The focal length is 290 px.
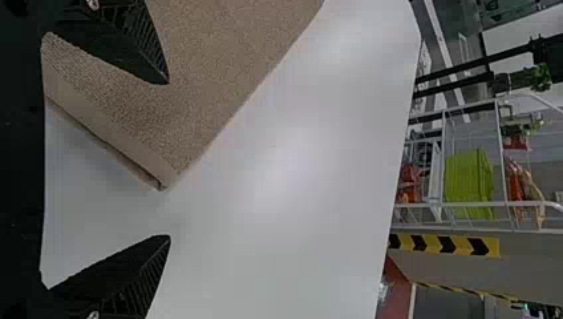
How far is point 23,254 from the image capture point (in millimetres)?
85

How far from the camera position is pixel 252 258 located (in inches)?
12.34

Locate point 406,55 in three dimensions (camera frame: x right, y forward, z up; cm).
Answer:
(34.8, 82.4, 29.6)

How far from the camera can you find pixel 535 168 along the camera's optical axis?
1.997m

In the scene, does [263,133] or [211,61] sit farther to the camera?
[263,133]

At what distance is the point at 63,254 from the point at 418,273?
2.754 meters

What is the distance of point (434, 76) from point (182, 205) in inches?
90.10

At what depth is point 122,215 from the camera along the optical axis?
224 millimetres

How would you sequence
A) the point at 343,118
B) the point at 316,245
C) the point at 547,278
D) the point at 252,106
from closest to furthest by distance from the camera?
the point at 252,106 < the point at 316,245 < the point at 343,118 < the point at 547,278

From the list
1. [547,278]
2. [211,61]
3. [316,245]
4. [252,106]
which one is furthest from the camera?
[547,278]

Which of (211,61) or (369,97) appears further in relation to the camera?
(369,97)

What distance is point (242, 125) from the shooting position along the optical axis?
12.97 inches

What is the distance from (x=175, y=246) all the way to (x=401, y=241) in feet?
7.447

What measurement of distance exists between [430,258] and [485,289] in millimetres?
515

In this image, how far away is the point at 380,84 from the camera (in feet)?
2.136

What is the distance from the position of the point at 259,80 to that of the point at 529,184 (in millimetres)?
1492

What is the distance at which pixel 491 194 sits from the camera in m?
1.520

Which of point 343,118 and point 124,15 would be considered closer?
point 124,15

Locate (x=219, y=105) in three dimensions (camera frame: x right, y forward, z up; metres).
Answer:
(-0.067, 0.292, 0.053)

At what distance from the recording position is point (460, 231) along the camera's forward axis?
1926 millimetres

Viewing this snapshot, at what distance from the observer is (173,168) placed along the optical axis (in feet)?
0.808

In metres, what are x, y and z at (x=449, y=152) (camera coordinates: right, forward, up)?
(1.179, 2.067, 0.044)

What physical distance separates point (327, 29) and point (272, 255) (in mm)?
390
